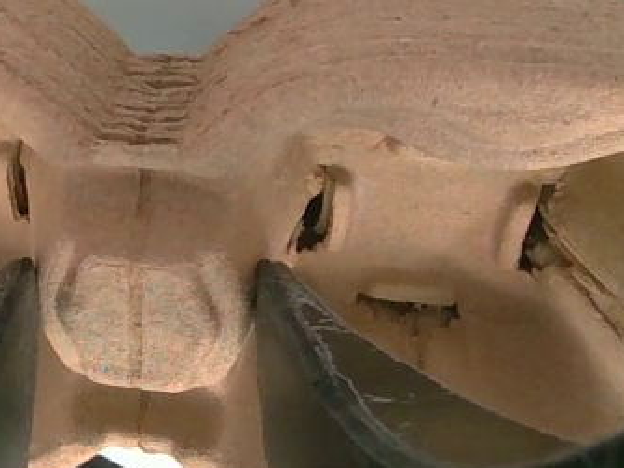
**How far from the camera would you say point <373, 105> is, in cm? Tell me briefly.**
Roughly 11.9 cm from the viewpoint.

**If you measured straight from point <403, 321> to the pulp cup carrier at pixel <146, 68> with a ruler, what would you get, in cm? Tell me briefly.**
Best guess: 7.6 cm.

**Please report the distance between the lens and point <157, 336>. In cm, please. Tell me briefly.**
Roughly 13.4 cm.

